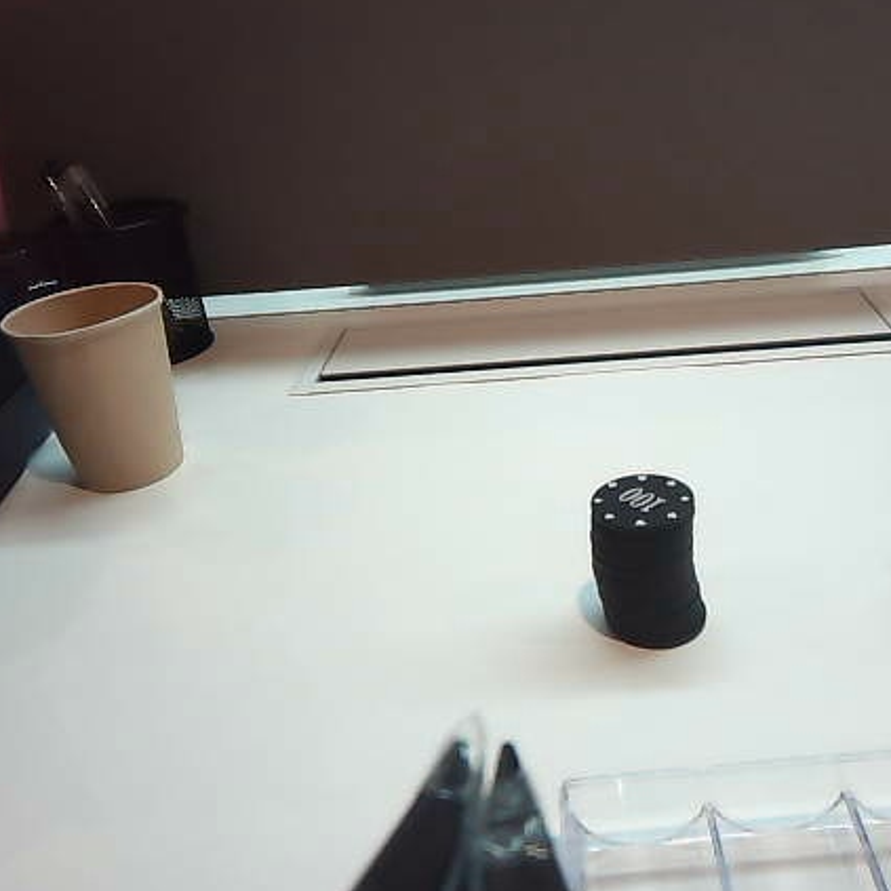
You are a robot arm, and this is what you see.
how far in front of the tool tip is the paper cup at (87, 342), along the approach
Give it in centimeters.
Roughly 34.4 cm ahead of the tips.

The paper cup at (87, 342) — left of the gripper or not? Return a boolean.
true

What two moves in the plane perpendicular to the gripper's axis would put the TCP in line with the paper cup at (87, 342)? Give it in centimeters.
Shift 22.3 cm left and 11.8 cm down.

